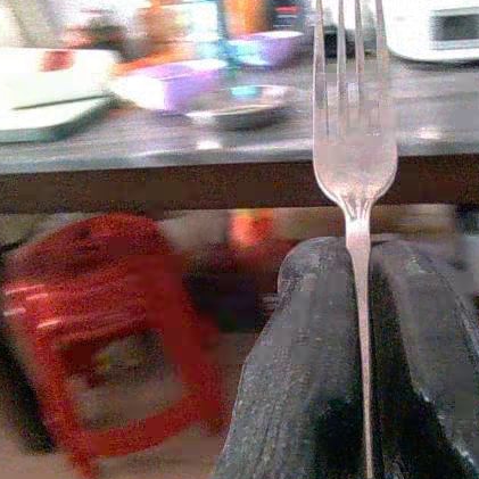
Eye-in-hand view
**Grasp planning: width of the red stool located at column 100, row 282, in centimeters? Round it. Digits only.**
31

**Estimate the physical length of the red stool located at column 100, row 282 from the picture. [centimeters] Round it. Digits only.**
49

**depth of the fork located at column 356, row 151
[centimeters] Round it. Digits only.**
12

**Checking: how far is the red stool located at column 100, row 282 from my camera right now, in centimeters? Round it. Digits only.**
85

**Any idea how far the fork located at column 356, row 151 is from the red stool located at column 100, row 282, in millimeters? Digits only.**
839

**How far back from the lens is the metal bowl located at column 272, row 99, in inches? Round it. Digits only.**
26

